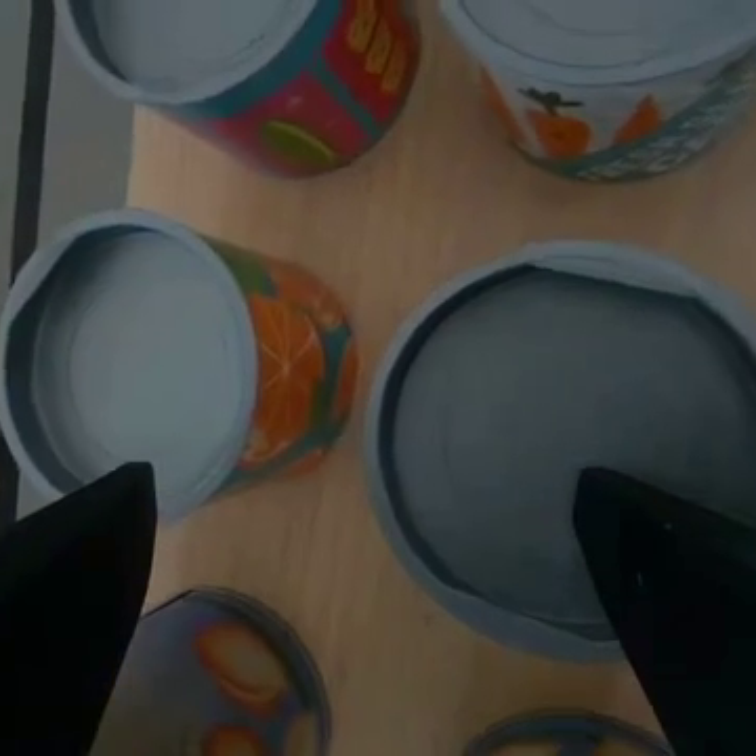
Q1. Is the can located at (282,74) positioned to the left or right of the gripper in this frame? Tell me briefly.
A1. Left, as far as I can tell.

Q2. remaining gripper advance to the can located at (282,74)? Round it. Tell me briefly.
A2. Around 4cm forward.

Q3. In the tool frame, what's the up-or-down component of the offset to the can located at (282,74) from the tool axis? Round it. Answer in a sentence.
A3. Go 7cm up.

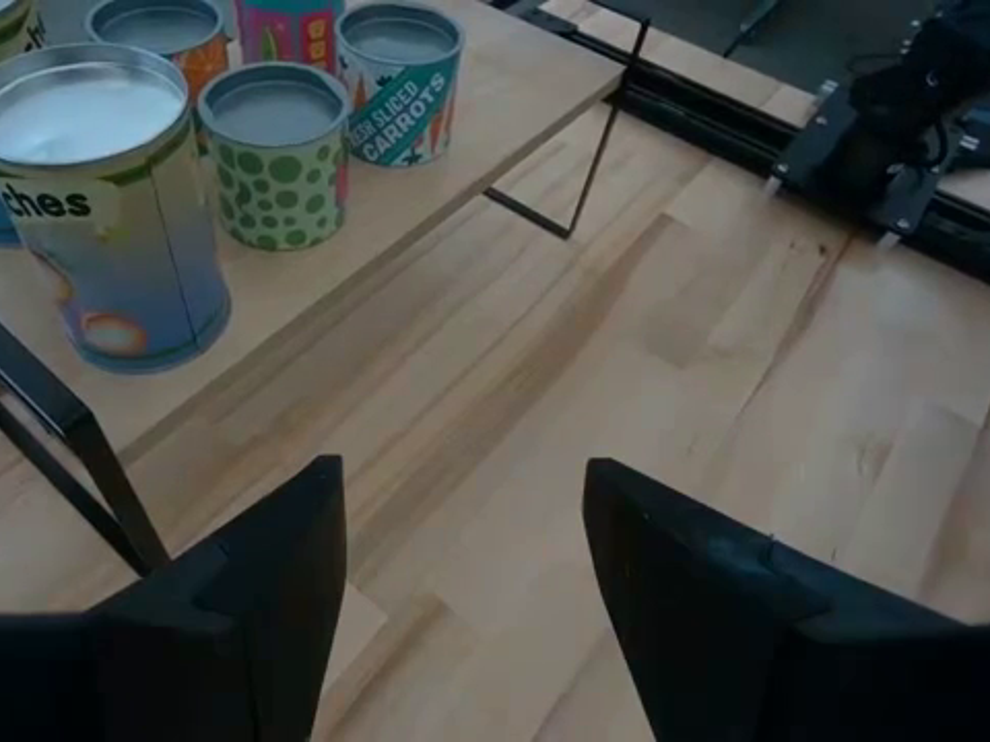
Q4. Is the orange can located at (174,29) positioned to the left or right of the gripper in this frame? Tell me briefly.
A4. Left, as far as I can tell.

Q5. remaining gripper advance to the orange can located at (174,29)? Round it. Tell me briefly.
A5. Around 26cm forward.

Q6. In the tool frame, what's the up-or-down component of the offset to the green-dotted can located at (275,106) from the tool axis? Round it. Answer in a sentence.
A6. Go 7cm up.

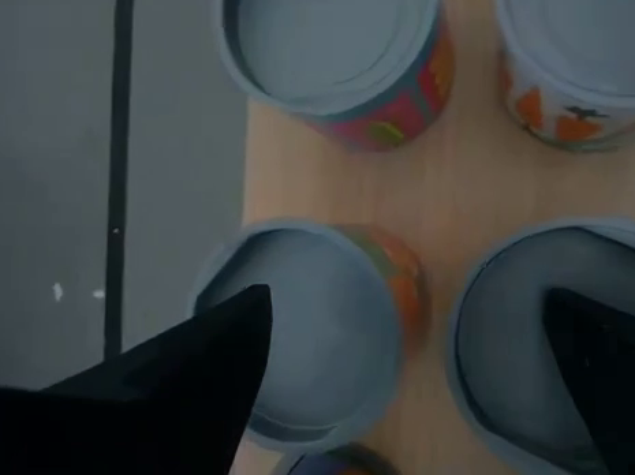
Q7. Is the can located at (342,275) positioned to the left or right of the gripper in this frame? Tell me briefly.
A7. Left, as far as I can tell.

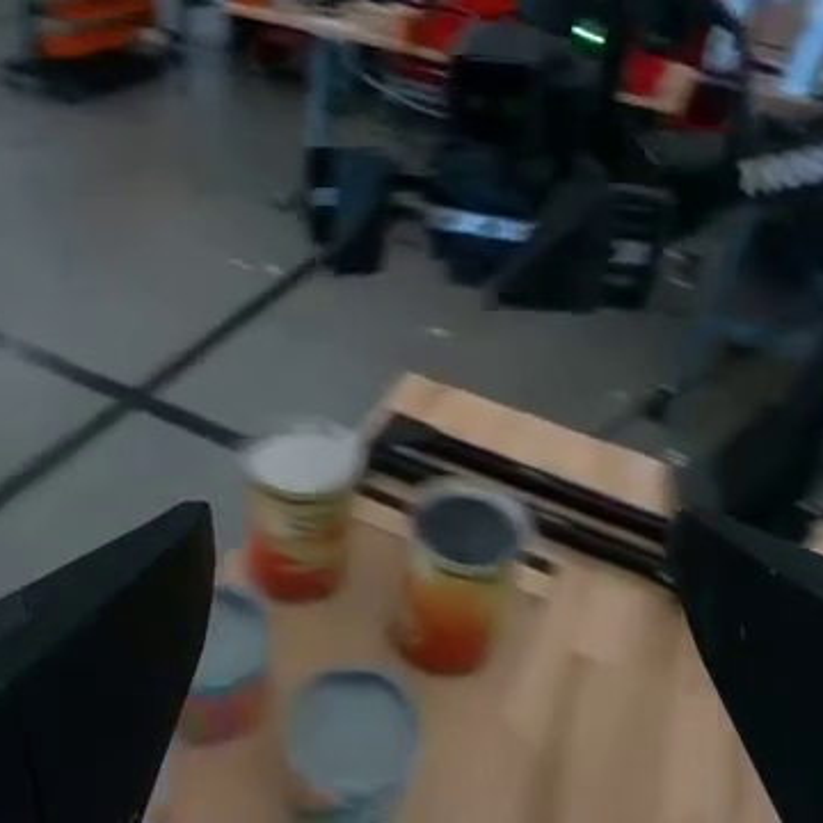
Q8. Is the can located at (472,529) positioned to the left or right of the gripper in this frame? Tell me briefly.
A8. Right, as far as I can tell.

